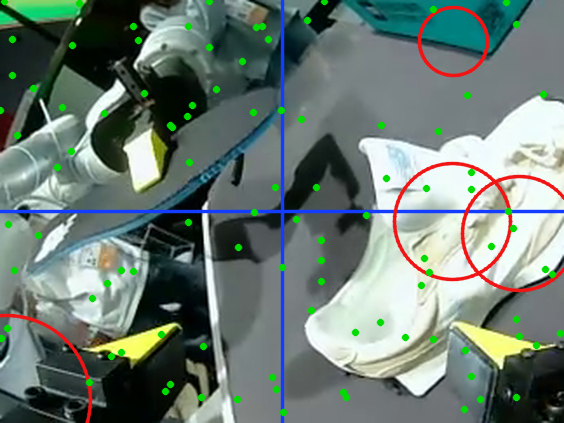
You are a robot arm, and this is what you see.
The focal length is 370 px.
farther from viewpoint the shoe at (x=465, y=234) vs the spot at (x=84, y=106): the spot at (x=84, y=106)
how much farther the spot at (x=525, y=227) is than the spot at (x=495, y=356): 14.5 cm
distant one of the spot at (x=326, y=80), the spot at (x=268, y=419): the spot at (x=326, y=80)
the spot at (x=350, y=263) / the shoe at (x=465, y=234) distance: 23.2 cm
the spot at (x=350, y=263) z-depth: 44.8 cm
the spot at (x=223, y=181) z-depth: 103.8 cm
